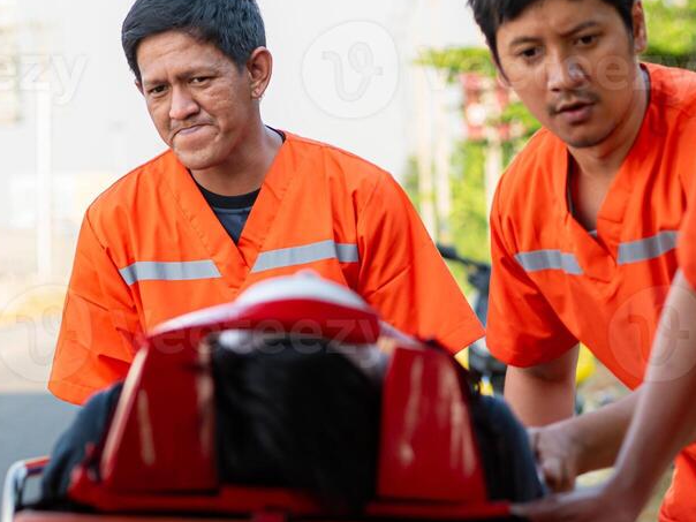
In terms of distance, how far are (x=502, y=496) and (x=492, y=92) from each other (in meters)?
13.8

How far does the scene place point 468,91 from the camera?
15.0 meters

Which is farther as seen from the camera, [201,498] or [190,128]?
[190,128]

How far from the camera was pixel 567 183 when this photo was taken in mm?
3517

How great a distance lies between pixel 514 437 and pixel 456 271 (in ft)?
78.1

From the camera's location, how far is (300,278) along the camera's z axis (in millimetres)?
2402

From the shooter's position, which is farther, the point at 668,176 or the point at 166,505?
the point at 668,176

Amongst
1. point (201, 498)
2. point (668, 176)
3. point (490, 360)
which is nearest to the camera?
point (201, 498)

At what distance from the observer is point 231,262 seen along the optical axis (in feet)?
12.3

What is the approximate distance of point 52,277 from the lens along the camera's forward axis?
67307mm

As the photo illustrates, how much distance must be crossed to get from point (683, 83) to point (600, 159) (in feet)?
0.73

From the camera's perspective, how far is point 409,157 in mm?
56851

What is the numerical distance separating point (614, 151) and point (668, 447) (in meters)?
1.05

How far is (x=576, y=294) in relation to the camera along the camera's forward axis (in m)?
3.49

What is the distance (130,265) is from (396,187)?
1.82ft

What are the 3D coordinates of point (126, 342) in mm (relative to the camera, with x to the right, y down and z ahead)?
(-430, 159, 3605)

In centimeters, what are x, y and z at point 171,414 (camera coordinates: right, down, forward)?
(-20, 18, 211)

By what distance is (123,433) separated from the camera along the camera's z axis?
6.85 ft

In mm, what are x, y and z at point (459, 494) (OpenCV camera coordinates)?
(129, 271, 2127)

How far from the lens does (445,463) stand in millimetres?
2128

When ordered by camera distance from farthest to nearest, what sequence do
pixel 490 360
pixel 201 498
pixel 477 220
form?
pixel 477 220
pixel 490 360
pixel 201 498

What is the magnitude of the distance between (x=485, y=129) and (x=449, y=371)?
50.4ft

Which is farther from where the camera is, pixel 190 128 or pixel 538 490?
pixel 190 128
